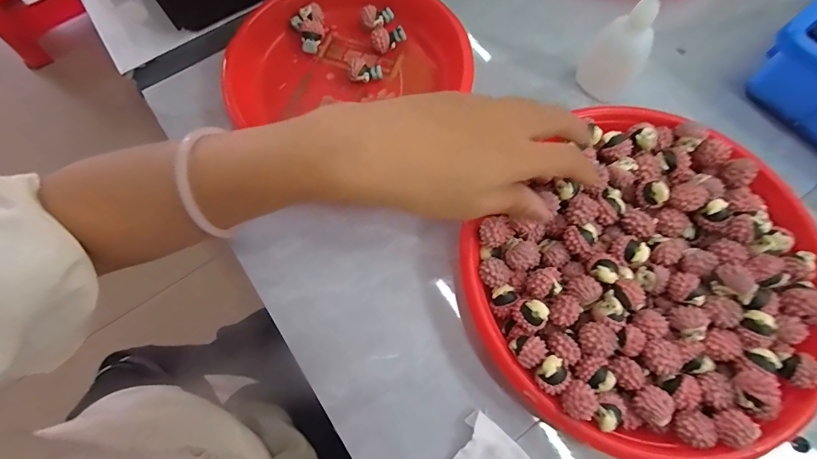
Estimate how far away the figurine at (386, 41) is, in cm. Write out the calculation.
Endpoints: (370, 39), (406, 39)
Physical size ≈ 3.2 cm
Size in pixels = 406 − 370 = 36 px
Focal length ≈ 380 px
Distance from the camera = focal length × physical size / size in pixels = 380 × 3.2 / 36 = 33.8 cm
